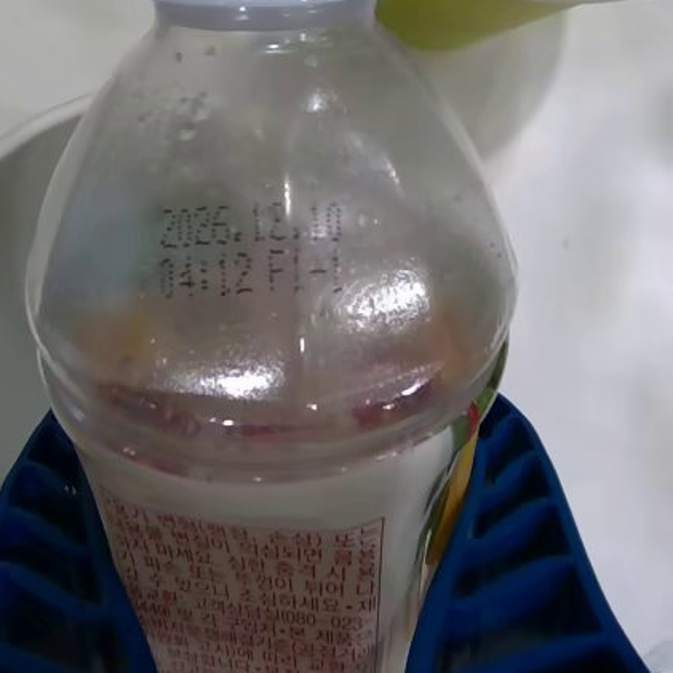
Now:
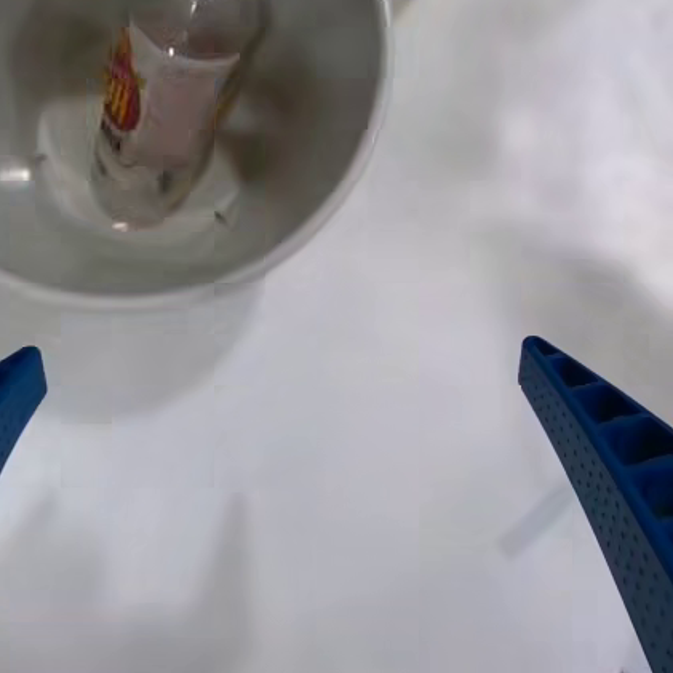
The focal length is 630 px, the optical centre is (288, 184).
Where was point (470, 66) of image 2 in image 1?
[592, 206]
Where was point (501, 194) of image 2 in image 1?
[611, 351]
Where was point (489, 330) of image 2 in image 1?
[582, 494]
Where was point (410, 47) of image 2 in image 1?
[522, 183]
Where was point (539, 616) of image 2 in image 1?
out of view
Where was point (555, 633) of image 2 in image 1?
out of view
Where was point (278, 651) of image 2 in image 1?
out of view
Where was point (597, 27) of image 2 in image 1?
out of view
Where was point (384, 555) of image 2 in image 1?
out of view
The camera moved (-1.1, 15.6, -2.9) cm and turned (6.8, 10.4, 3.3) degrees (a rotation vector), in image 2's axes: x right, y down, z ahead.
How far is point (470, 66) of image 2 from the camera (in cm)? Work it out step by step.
Match in image 1: (592, 206)
Lens distortion: small
Corrected for the turn = (592, 206) rotated by (-6.8, -10.4, -3.3) degrees = (466, 264)
Shift in y = 264 - 66 = 198 px
Pixels from centre = 264 - 184 = 80 px
Depth = (focal length * move down - pixels from centre * move ahead) / shift = (630 * 15.6 - 80 * (-2.9)) / 198 = (9828 - (-232)) / 198 = 10060 / 198 = 50.8 cm
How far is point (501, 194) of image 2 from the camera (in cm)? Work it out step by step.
Match in image 1: (611, 351)
Lens distortion: small
Corrected for the turn = (611, 351) rotated by (-6.8, -10.4, -3.3) degrees = (497, 403)
Shift in y = 403 - 194 = 209 px
Pixels from centre = 403 - 184 = 219 px
Depth = (focal length * move down - pixels from centre * move ahead) / shift = (630 * 15.6 - 219 * (-2.9)) / 209 = (9828 - (-635.1)) / 209 = 10463.1 / 209 = 50.1 cm
